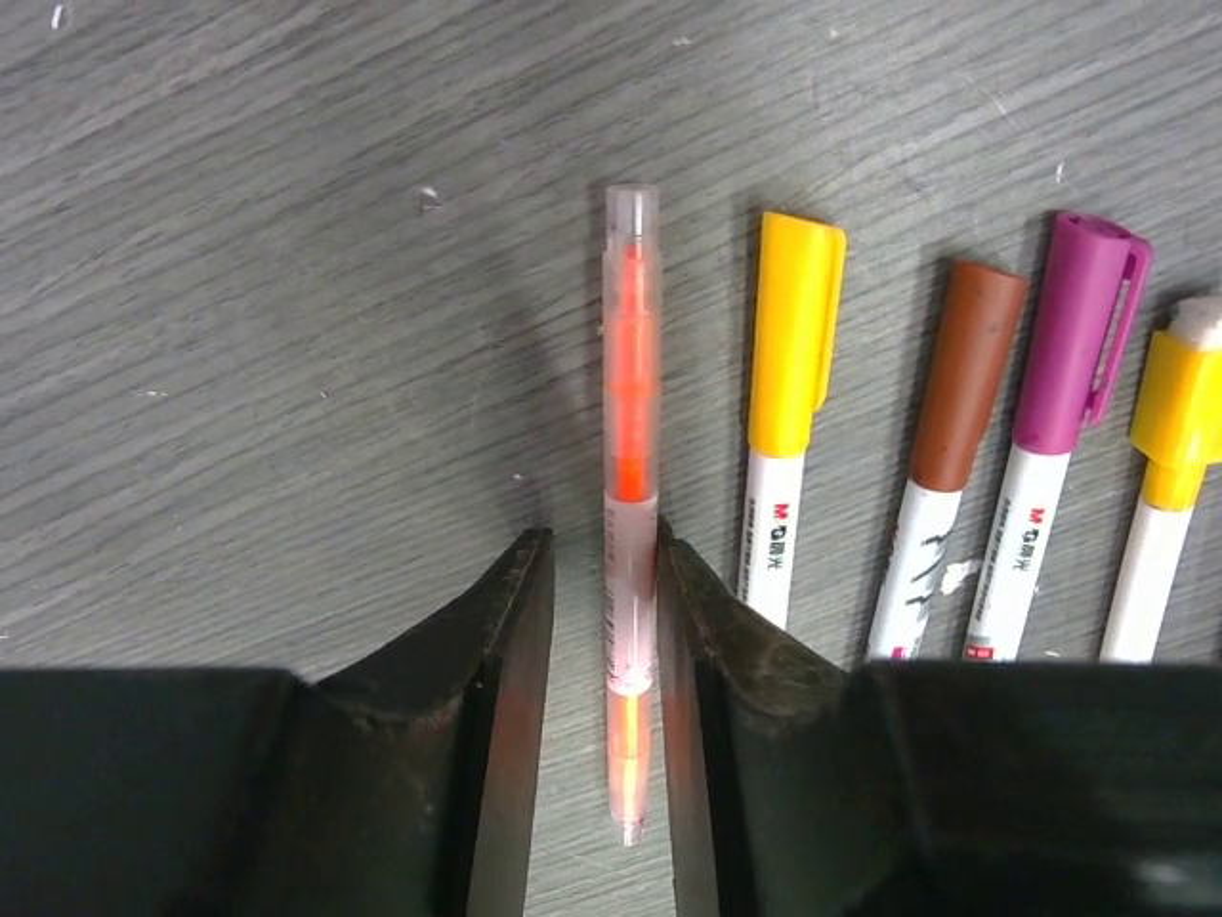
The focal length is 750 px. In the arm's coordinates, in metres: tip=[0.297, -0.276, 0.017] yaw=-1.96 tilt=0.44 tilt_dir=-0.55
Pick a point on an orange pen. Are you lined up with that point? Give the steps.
Orange pen: at (631, 363)
Going straight down, the gripper lands at: (600, 546)
Offset right in the image ≈ 0.005 m
Offset up in the image ≈ 0.041 m
Image right, in the arm's axes = (cos(yaw), sin(yaw)) = (cos(-1.96), sin(-1.96)) = (-0.379, -0.925)
Image up, in the arm's axes = (-sin(yaw), cos(yaw)) = (0.925, -0.379)
Move = offset right × image right + offset up × image up = 0.005 × (-0.379, -0.925) + 0.041 × (0.925, -0.379) = (0.036, -0.020) m
New position = tip + move = (0.297, -0.276) + (0.036, -0.020) = (0.333, -0.296) m
Length of the move = √(0.036² + (-0.020)²) = 0.041 m
Lined up (within 0.02 m)? 0.041 ≥ 0.02, so no
